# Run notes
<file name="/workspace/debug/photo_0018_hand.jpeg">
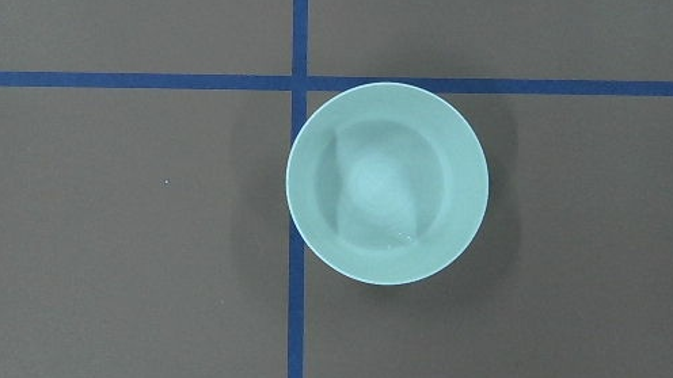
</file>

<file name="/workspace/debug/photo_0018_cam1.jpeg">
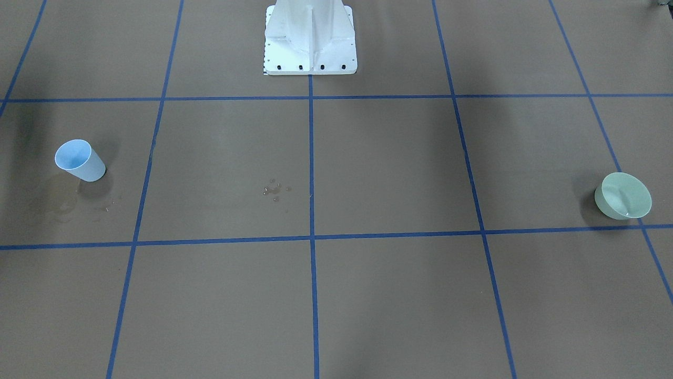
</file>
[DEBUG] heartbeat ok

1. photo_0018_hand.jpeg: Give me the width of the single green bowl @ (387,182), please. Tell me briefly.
The single green bowl @ (387,182): about 121 millimeters.
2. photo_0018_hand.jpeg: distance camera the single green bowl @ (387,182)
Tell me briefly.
Its depth is about 416 millimeters.
